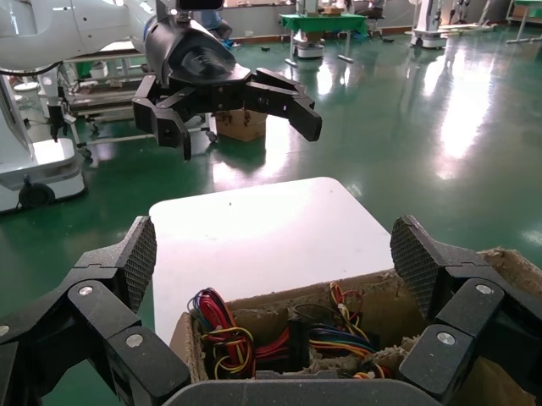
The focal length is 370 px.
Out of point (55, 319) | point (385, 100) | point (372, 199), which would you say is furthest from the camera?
point (385, 100)

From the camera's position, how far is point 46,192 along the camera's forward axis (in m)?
2.04

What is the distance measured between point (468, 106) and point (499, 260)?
3231mm

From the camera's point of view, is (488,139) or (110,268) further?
(488,139)

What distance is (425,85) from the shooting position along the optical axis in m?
3.75

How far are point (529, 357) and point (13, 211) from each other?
251.8 centimetres

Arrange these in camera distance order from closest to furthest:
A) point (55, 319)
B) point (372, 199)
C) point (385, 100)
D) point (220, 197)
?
1. point (55, 319)
2. point (220, 197)
3. point (372, 199)
4. point (385, 100)

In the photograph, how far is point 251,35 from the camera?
5.48m

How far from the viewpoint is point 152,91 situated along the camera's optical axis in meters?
0.37

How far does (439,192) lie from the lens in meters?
2.09

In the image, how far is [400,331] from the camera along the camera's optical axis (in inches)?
17.98

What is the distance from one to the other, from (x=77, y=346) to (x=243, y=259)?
70.3cm

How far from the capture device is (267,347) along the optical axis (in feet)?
1.22

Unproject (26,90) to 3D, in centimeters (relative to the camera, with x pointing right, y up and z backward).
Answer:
(-229.6, 105.6, -331.1)

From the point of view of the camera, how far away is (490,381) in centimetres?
37.6

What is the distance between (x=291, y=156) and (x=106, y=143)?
140.7 cm

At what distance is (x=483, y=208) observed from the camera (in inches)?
77.36

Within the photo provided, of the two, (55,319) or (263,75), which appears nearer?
(55,319)

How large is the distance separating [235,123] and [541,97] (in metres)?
2.77

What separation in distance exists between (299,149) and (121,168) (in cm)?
121.3

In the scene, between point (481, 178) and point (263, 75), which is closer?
point (263, 75)

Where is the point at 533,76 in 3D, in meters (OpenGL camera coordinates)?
(2.614, 1.267, -3.857)

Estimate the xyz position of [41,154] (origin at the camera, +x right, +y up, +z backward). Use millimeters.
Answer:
(-1313, 279, -2019)
